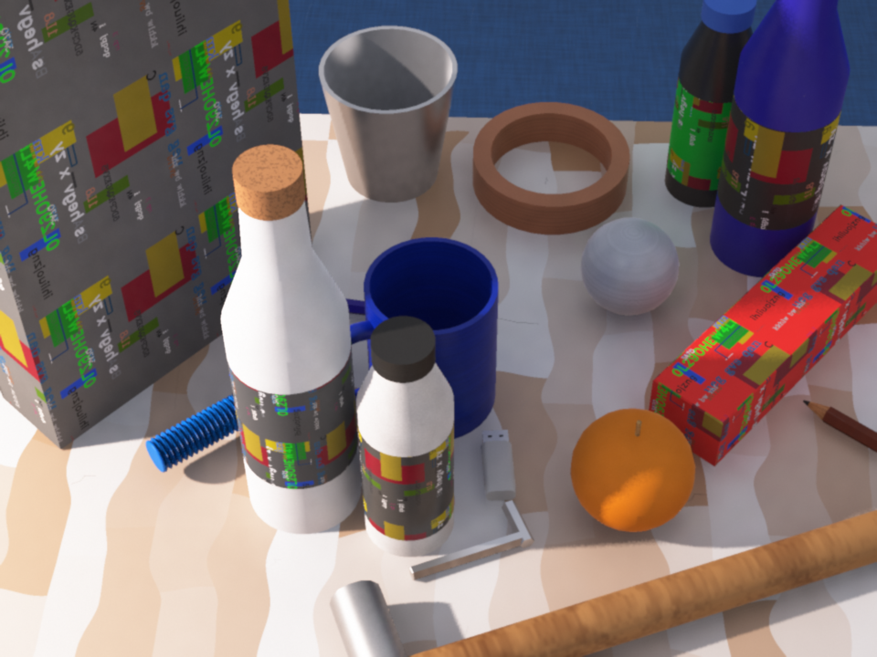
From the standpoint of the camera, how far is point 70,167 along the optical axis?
75.7 cm

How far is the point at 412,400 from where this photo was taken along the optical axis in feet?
2.410

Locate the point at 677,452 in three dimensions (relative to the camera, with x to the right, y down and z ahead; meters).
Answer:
(0.120, 0.062, 0.796)

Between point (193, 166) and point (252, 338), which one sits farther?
point (193, 166)

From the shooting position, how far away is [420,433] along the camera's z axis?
0.744m

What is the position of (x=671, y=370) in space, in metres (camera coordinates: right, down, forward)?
(0.126, 0.023, 0.851)

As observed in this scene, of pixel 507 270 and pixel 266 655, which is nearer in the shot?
pixel 266 655

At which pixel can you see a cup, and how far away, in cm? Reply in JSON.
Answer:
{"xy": [389, 81], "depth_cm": 100.3}

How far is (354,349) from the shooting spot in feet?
2.999

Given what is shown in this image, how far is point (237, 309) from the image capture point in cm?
72.3

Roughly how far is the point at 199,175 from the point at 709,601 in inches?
13.41

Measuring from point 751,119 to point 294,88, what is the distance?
0.251 metres

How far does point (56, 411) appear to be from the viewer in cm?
84.6

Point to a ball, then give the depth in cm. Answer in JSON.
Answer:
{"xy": [629, 265], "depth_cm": 88.9}

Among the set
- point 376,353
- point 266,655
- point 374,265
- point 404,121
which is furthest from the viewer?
point 404,121

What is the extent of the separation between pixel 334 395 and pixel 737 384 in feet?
0.744

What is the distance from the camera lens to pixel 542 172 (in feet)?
3.325

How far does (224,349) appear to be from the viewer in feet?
3.001

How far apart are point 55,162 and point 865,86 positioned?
156.8 cm
